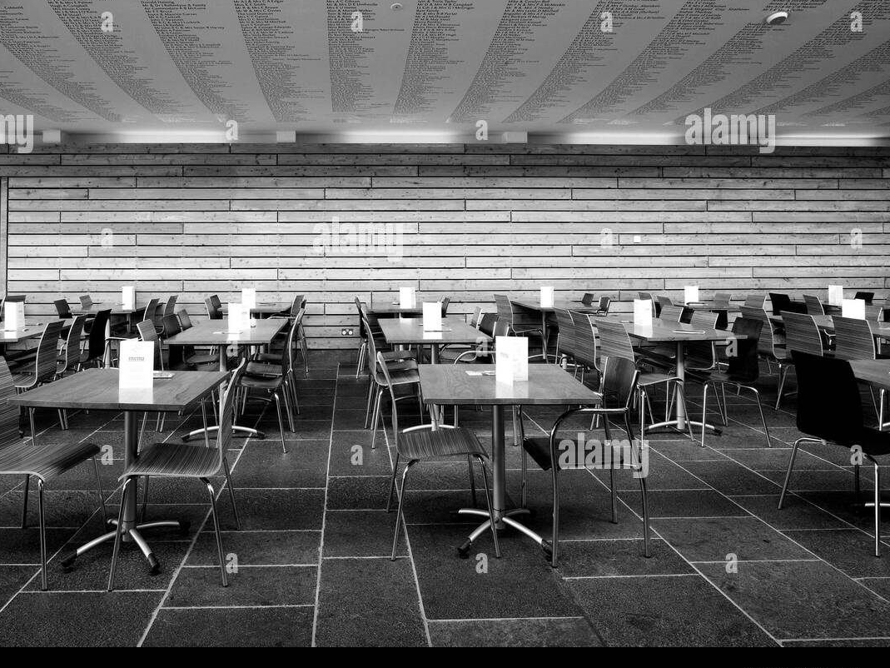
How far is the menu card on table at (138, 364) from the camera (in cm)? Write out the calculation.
Edges: (135, 338), (135, 389)
True size ≈ 23.7 cm
Size in the image = 389 - 338 = 51 px
Focal length ≈ 620 px
Depth = focal length · true size / size in the image = 620 · 23.7 / 51 = 288.1 cm
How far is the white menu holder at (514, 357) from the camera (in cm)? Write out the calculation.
Edges: (511, 336), (511, 383)
True size ≈ 23.1 cm
Size in the image = 383 - 336 = 47 px
Depth = focal length · true size / size in the image = 620 · 23.1 / 47 = 304.7 cm
